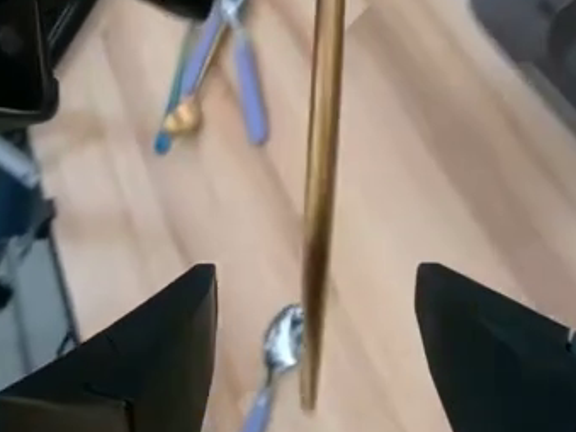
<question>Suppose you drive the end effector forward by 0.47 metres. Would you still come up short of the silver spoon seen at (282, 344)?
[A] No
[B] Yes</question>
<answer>[A] No</answer>
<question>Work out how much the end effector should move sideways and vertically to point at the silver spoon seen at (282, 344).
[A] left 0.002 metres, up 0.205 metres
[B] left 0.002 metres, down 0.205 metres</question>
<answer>[B] left 0.002 metres, down 0.205 metres</answer>
